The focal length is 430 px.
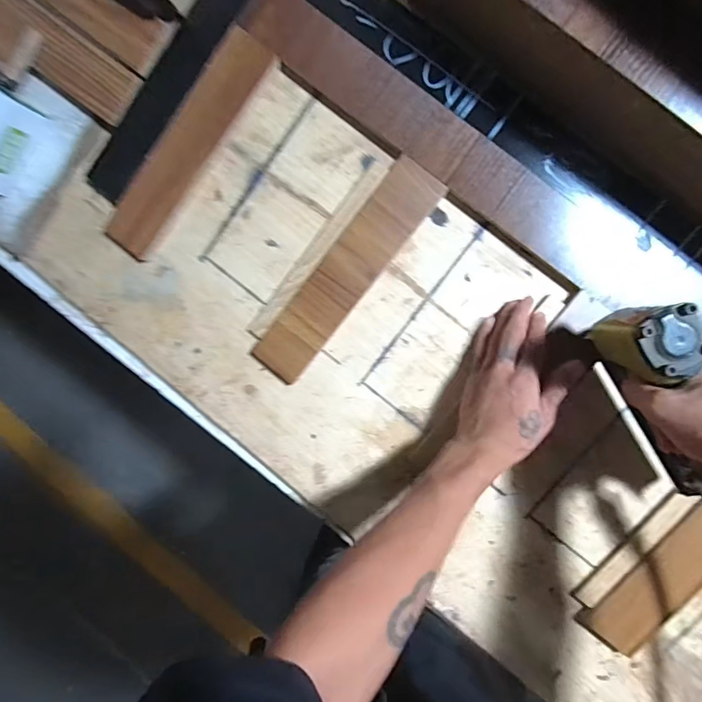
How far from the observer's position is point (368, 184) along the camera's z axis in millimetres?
473

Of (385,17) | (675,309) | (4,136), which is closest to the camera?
(675,309)

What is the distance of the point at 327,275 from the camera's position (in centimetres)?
47.9

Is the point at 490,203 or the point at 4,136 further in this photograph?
the point at 4,136

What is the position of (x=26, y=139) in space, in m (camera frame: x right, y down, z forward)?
(-0.383, -0.250, 0.512)

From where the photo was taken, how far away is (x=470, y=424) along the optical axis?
41.9 centimetres

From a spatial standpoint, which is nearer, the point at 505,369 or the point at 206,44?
the point at 505,369

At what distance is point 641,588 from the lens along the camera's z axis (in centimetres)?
46.3

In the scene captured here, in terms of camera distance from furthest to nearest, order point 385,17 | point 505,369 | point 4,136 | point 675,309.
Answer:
1. point 4,136
2. point 385,17
3. point 505,369
4. point 675,309

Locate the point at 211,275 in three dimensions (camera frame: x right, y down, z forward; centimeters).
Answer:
(-16.4, -8.8, 51.0)

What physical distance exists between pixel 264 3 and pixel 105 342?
429mm

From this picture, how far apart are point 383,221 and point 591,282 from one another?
224 millimetres

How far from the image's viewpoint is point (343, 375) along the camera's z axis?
498mm

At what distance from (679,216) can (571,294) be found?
0.395 ft

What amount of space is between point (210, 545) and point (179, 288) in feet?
3.66

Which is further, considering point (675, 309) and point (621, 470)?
point (621, 470)

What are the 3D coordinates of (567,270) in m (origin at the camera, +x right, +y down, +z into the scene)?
(0.225, -0.084, 0.452)

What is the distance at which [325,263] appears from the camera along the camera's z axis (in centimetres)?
48.0

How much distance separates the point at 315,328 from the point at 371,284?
0.08m

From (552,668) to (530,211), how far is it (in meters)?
0.51

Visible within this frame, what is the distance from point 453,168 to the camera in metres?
0.45

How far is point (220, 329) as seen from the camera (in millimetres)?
512

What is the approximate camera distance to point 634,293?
17.11 inches
